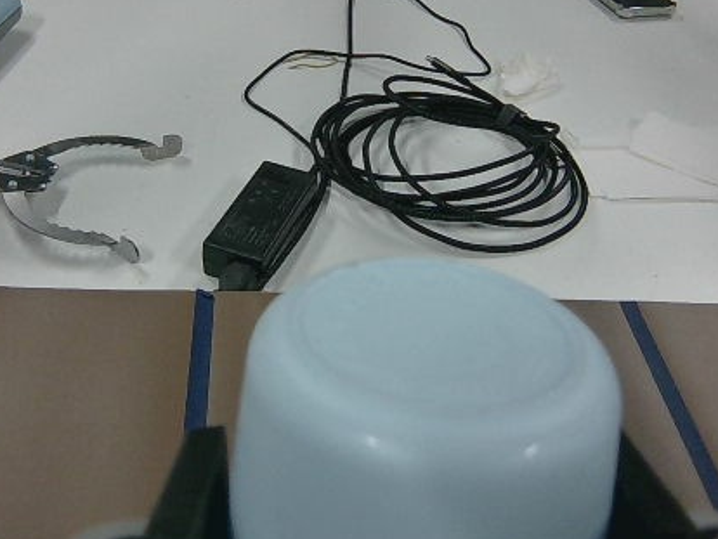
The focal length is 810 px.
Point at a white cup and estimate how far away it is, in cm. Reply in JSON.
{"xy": [429, 434], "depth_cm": 10.7}
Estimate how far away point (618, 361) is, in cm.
42.5
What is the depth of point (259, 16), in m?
0.887
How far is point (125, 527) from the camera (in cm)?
33.1
